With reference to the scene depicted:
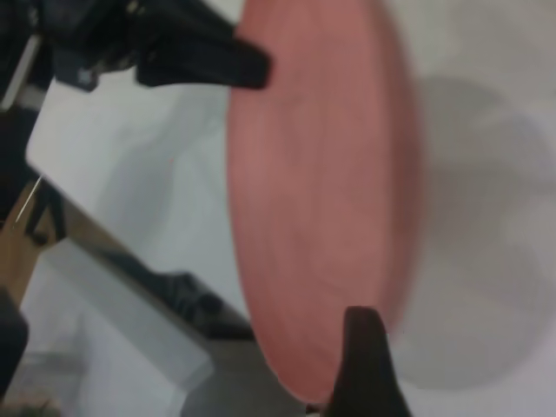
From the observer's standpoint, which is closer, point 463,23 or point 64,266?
point 463,23

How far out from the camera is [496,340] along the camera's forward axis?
0.305 metres

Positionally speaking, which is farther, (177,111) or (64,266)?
(64,266)

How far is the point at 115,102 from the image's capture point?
653 mm

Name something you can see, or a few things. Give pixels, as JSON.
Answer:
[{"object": "plate", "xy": [321, 190]}]

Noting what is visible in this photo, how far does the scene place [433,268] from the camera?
1.112 ft

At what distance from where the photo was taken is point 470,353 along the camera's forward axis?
0.313 metres

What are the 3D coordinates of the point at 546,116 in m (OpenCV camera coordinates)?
(0.161, -0.057, 0.316)

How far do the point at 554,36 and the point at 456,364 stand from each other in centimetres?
20.7

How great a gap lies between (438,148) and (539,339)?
134 millimetres

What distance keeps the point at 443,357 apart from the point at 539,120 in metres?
0.153

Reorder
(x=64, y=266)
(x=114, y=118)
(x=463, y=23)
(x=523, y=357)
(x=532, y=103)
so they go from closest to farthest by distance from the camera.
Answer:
(x=523, y=357), (x=532, y=103), (x=463, y=23), (x=114, y=118), (x=64, y=266)

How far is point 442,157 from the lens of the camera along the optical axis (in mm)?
353

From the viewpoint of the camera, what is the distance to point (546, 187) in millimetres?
306

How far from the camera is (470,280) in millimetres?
322

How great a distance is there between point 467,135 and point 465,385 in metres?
0.155

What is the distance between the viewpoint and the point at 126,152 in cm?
61.3

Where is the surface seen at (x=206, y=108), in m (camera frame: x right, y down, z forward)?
(-0.068, -0.106, 0.533)
